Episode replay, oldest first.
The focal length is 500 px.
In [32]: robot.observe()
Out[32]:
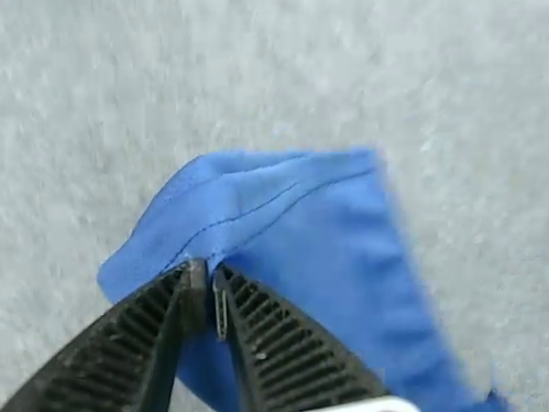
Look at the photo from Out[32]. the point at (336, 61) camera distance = 37.2 cm.
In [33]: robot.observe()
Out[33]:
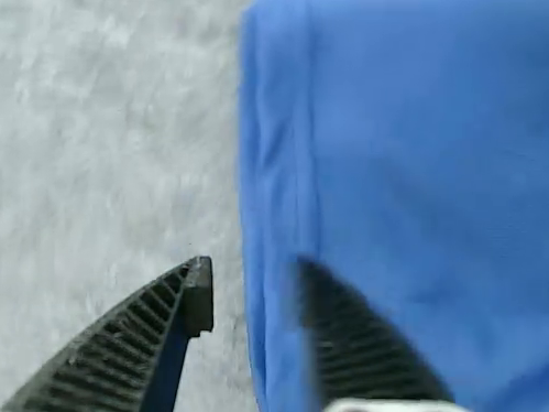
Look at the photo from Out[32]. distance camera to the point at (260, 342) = 10.3 cm.
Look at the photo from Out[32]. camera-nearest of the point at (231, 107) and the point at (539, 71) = The point at (231, 107).
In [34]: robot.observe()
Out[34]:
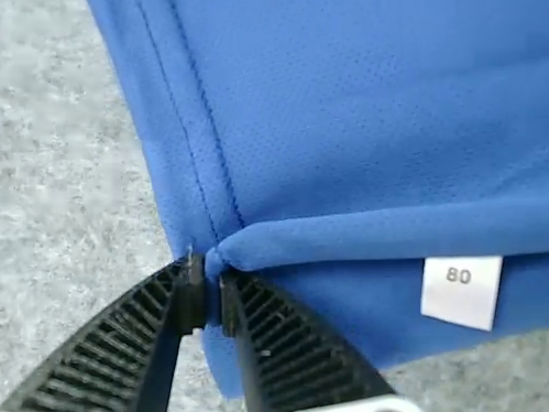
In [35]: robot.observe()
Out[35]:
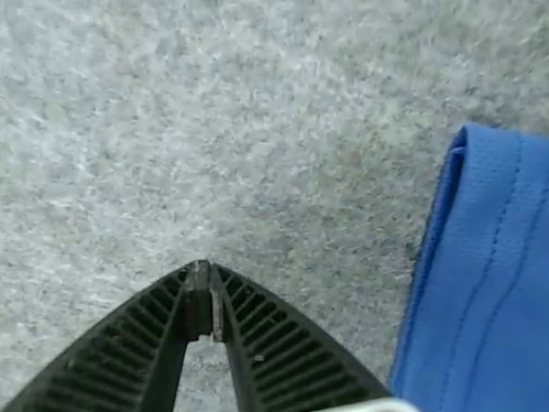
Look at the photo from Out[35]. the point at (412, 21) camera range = 11.8 cm.
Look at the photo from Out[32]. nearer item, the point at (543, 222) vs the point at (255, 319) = The point at (255, 319).
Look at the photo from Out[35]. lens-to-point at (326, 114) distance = 12.3 cm.
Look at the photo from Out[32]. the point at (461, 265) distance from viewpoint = 36.8 cm.
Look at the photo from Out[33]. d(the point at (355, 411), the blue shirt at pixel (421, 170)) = 10.8 cm.
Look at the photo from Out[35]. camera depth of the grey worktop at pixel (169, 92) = 12.0 cm.
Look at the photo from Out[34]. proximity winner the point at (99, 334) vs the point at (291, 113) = The point at (99, 334).
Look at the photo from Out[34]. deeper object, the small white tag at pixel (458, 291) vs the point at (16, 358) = The point at (16, 358).
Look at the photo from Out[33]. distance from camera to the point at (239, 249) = 17.8 cm.
